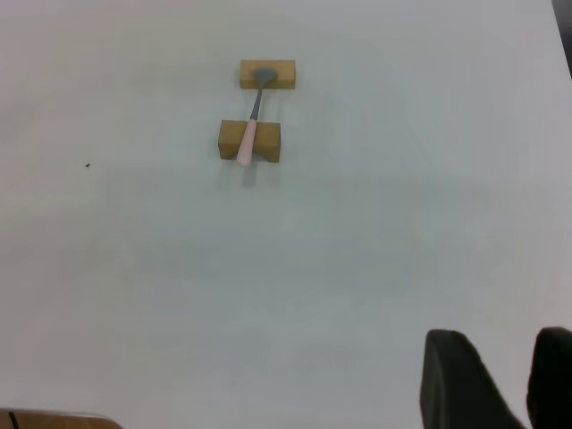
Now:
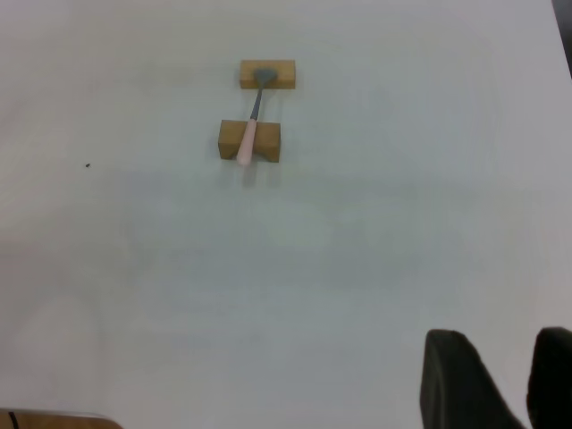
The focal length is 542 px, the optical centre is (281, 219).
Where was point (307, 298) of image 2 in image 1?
[307, 299]
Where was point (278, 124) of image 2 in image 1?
[278, 124]
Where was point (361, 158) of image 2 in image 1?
[361, 158]
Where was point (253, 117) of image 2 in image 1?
[253, 117]
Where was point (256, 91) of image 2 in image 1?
[256, 91]
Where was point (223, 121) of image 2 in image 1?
[223, 122]
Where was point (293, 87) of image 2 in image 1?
[293, 87]
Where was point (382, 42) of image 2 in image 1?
[383, 42]
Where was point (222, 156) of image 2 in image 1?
[221, 156]
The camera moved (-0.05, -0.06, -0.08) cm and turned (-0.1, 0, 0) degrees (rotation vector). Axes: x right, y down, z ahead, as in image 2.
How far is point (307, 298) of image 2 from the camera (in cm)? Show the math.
In image 1: (307, 299)
Lens distortion: small
Corrected for the turn = (307, 299) rotated by (0.1, 0, 0) degrees = (307, 298)
Disparity in x = 307 − 307 = 0 px, too small to triangulate
Depth by eye ≈ 49.9 cm
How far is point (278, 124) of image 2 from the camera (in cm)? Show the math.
In image 1: (278, 124)
Lens distortion: small
Corrected for the turn = (278, 124) rotated by (0.1, 0, 0) degrees = (278, 123)
Disparity in y = 123 − 124 = -1 px, too small to triangulate
Depth by eye ≈ 57.9 cm
